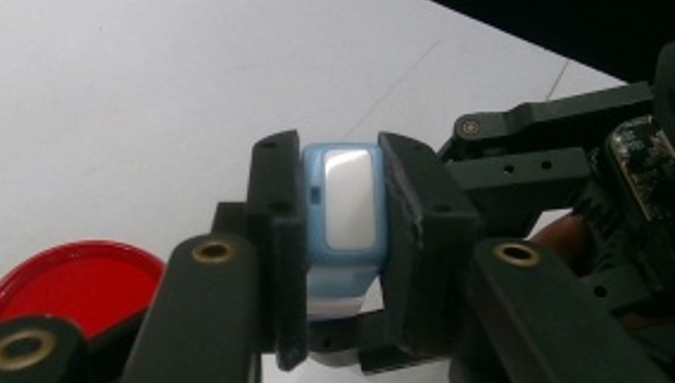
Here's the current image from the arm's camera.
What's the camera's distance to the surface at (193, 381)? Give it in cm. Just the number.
5.3
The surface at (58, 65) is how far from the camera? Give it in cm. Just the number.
30.1
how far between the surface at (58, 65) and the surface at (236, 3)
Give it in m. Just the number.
0.145
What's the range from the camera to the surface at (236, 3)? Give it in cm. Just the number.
39.4
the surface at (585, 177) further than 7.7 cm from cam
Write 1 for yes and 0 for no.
1
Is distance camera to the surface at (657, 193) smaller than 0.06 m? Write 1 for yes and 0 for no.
0
